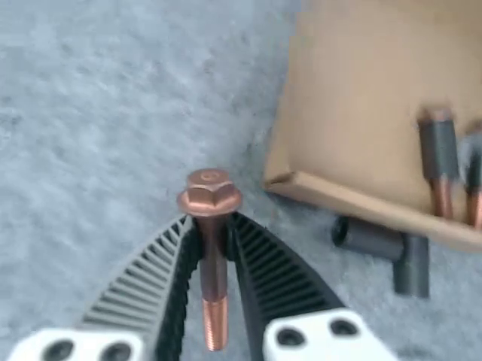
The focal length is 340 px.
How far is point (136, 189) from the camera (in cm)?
16.2
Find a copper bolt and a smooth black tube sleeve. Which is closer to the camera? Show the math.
Copper bolt: pixel (212, 197), depth: about 11.6 cm
Smooth black tube sleeve: pixel (355, 235), depth: about 17.7 cm
Depths: 11.6 < 17.7
Answer: copper bolt
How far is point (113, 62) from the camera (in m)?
0.167
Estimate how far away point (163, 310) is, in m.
0.083
